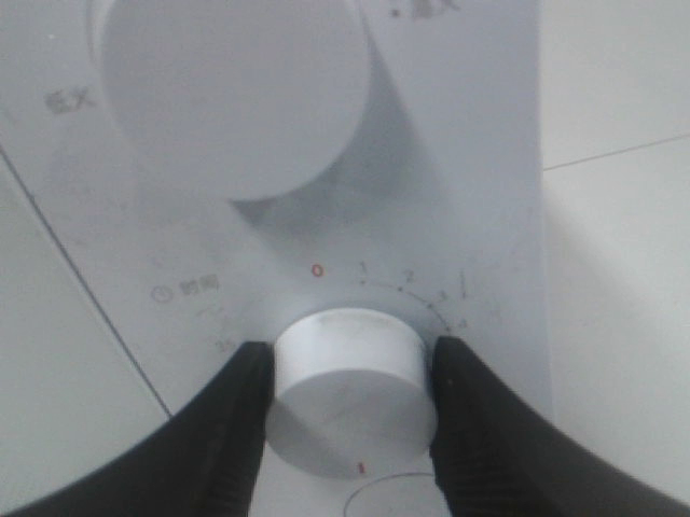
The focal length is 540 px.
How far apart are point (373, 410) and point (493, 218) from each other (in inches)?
1.78

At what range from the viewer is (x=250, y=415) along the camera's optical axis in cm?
9.9

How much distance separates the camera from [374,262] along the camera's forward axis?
0.110m

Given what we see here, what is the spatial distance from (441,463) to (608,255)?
0.758 feet

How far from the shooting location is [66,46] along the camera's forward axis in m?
0.086

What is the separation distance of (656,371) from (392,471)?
16.6cm

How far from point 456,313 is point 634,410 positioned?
0.468 ft

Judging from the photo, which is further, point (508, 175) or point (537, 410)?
point (537, 410)

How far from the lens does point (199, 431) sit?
0.260ft

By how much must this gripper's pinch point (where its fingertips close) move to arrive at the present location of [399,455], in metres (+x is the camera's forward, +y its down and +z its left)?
(-0.007, 0.014, -0.011)

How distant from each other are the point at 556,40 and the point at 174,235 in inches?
24.16

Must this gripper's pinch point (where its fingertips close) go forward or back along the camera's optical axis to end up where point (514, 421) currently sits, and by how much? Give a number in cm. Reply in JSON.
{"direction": "back", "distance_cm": 3.6}

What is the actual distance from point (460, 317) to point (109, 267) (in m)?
0.075

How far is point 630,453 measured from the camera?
0.203 m

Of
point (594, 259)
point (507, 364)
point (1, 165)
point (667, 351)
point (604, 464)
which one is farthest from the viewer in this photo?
point (594, 259)

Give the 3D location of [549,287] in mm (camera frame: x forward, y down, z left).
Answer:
(289, 27, -109)

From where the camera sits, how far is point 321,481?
13.5cm

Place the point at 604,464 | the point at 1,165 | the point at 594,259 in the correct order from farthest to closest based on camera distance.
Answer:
the point at 594,259 → the point at 1,165 → the point at 604,464

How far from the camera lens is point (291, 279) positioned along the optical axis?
0.109 m

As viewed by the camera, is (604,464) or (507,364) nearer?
(604,464)

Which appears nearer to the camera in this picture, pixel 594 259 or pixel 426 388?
pixel 426 388

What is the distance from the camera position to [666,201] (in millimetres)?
323

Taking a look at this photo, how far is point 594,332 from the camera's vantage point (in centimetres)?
25.6

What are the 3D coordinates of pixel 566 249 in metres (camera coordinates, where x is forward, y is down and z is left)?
(0.311, 0.007, -0.127)

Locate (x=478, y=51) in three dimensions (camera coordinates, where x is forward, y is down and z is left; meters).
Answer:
(0.091, -0.031, -0.022)

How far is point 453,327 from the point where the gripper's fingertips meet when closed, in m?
0.026

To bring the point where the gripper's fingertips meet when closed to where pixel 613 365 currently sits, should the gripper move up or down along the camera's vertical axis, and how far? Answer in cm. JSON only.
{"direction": "down", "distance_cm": 2.5}
